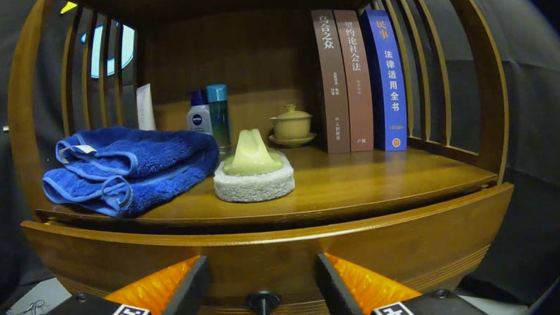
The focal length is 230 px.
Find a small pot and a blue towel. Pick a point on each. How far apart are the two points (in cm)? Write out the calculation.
Small pot: pixel (291, 122), depth ~ 38.9 cm
Blue towel: pixel (131, 166), depth ~ 17.9 cm
Difference across the image ~ 18.5 cm
Depth difference = 38.9 - 17.9 = 21.0 cm
Straight-line distance = sqrt(difference across the image**2 + depth difference**2) = sqrt(18.5**2 + 21.0**2) = 28.0 cm
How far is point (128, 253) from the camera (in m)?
0.122
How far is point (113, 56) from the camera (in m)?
0.334
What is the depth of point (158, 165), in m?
0.203
